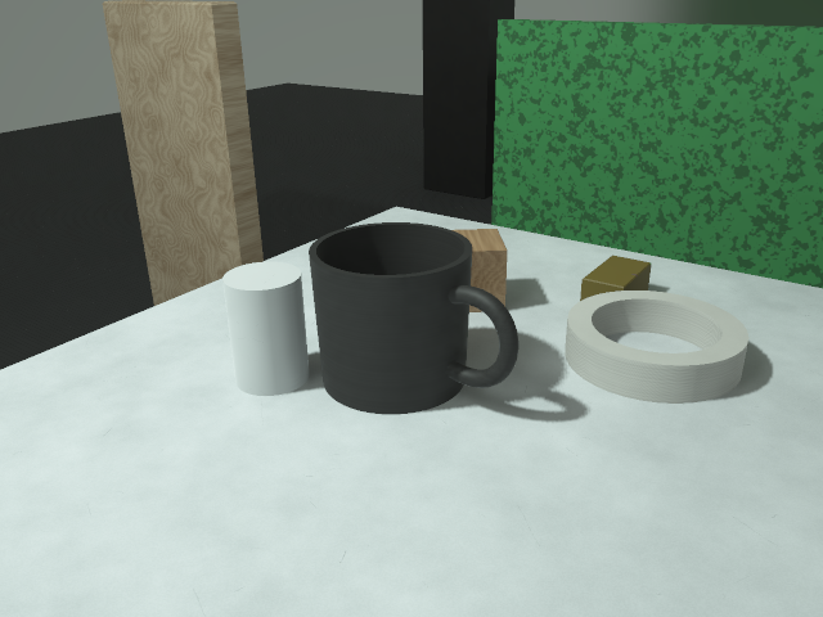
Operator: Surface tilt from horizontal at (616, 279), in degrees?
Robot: 2
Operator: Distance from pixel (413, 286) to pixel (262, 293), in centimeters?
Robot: 9
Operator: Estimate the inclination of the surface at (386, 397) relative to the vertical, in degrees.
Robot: 2
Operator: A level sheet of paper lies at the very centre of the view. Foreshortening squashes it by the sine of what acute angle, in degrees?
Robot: 24
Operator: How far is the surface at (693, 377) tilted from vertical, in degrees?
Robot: 0
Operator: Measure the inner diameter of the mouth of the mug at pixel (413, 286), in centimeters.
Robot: 8
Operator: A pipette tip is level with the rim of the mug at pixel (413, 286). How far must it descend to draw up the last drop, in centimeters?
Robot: 7
